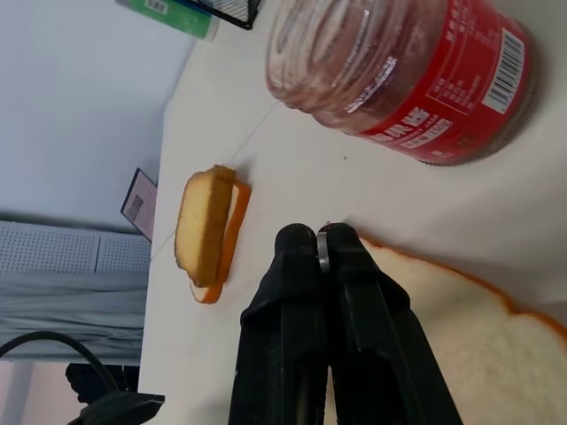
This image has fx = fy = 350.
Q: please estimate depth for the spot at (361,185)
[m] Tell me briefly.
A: Close to 0.193 m.
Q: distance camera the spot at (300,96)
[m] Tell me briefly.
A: 0.112 m or so.
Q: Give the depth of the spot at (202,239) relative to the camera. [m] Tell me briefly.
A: Close to 0.328 m.
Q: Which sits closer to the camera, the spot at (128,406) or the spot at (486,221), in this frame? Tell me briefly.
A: Closer: the spot at (486,221)
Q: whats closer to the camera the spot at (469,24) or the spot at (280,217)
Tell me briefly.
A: Looks like the spot at (469,24).
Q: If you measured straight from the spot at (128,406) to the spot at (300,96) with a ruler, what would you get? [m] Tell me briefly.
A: 0.179 m or so.
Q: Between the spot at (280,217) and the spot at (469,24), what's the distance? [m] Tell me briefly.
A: Roughly 0.186 m in a straight line.
